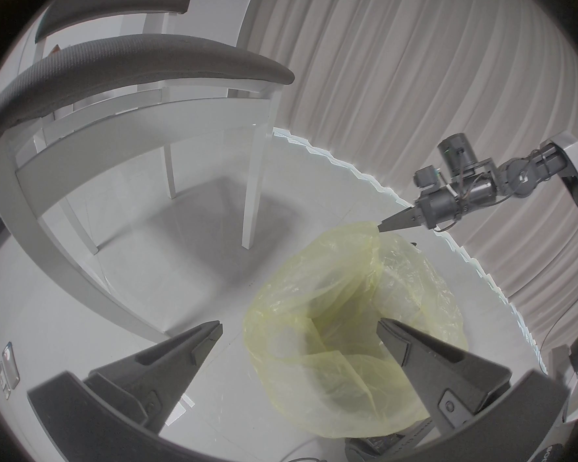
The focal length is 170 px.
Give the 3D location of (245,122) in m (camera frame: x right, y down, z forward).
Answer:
(-0.064, -0.157, 0.217)

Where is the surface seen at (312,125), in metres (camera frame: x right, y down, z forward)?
(0.192, -0.909, 1.313)

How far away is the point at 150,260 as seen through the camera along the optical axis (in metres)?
0.389

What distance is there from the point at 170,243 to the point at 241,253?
222 mm

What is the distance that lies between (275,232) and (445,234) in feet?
4.341

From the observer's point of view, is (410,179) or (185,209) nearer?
(185,209)

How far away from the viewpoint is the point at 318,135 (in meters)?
1.281

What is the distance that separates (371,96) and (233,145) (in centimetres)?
101.4

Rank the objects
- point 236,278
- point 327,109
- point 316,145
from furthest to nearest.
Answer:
point 316,145
point 327,109
point 236,278

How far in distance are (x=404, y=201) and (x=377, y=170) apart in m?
0.313

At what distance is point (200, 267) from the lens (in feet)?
1.387

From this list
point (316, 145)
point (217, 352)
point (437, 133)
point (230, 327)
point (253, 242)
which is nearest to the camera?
point (217, 352)

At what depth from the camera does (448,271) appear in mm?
732

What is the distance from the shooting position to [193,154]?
83.3 cm

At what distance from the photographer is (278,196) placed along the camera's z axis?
28.95 inches

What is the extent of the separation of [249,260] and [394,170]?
1.167 metres

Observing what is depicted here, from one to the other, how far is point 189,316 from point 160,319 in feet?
0.230

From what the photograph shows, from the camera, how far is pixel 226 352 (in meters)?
0.300

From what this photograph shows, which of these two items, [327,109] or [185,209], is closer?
[185,209]

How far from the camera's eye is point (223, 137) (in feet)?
3.645

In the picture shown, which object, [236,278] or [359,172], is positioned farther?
[359,172]

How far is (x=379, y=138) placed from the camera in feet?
3.366

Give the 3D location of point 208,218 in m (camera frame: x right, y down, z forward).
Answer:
(-0.274, -0.044, 0.548)
